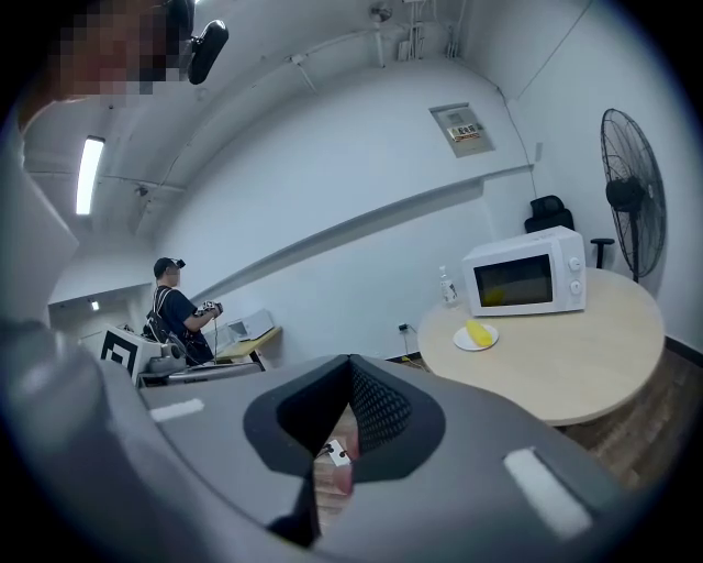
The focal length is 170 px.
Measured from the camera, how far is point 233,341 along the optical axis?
1.625 meters

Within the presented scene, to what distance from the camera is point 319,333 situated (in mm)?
1699

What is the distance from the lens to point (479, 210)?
1.230 meters

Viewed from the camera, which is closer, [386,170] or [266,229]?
[386,170]

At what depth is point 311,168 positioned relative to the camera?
1326 millimetres

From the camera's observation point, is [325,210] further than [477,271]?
Yes

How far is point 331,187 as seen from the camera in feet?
4.324

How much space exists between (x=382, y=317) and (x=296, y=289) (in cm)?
93.1

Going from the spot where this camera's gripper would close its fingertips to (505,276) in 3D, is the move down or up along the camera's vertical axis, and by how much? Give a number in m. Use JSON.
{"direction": "up", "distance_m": 0.051}

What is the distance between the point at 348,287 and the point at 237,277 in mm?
1448

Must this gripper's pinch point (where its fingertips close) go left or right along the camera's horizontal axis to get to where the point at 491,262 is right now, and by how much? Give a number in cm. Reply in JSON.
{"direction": "right", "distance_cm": 50.3}

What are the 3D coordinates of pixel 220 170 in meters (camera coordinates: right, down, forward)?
(-1.644, -1.312, 1.532)

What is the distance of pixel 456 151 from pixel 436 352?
155.9 centimetres

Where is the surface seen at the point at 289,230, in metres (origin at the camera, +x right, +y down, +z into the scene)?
(-0.575, -0.420, 1.443)

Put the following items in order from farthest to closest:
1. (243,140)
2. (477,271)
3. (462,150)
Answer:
(243,140), (462,150), (477,271)

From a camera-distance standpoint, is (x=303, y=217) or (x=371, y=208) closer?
(x=371, y=208)

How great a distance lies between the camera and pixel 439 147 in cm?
108.7

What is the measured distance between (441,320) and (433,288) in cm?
77.6

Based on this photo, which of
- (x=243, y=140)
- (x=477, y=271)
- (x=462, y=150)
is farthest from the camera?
(x=243, y=140)

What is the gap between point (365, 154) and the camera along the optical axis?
1222 mm

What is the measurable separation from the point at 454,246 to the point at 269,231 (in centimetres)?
172.8

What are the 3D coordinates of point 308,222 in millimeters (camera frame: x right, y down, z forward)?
(-386, -471, 1398)

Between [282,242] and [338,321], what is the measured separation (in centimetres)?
94.6

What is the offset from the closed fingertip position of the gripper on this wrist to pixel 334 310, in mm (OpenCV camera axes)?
(-167, 295, 1522)

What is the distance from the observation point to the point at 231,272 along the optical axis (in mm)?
1656

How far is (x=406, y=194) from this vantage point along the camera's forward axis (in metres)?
1.204

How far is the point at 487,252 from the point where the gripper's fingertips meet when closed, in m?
0.694
